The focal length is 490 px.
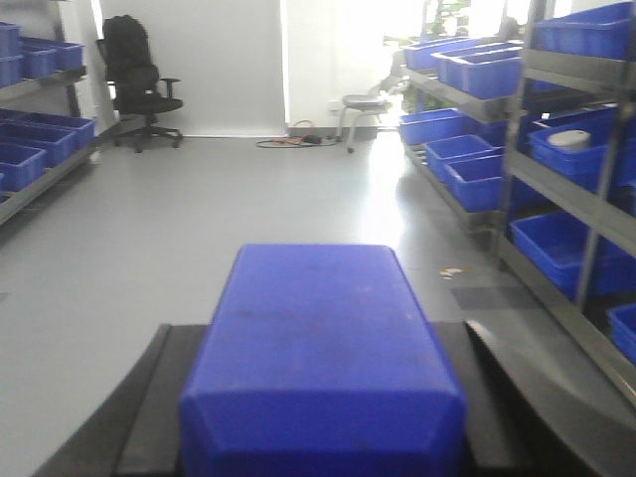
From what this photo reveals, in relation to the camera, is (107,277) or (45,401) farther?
(107,277)

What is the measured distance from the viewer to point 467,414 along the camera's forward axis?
0.077 m

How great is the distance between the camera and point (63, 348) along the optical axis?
171.5cm

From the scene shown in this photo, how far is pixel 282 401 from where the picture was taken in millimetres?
69

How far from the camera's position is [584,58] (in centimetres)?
160.0

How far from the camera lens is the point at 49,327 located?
1.838 m

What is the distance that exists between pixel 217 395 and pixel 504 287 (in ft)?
7.304

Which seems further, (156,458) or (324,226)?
(324,226)

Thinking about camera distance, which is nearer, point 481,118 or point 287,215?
point 481,118

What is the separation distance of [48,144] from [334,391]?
3.375 m

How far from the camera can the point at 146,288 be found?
81.05 inches

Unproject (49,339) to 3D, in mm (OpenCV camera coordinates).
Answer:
(-958, 422, 1766)

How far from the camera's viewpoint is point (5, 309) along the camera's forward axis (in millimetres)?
1954

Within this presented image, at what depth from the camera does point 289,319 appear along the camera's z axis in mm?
85

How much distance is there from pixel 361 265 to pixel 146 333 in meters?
1.831

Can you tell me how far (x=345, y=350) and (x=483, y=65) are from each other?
2366mm

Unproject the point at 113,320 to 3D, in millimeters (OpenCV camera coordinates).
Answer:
(-766, 373, 1854)

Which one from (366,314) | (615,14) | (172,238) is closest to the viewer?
(366,314)

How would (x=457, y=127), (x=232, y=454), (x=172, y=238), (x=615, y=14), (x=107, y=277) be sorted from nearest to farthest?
1. (x=232, y=454)
2. (x=615, y=14)
3. (x=107, y=277)
4. (x=172, y=238)
5. (x=457, y=127)

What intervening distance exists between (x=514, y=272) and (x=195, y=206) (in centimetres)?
184.5

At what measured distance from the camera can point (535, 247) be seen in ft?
6.244

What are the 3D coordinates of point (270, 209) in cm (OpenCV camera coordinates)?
(-28.4, -7.3, 295.6)

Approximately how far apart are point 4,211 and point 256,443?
285.3cm
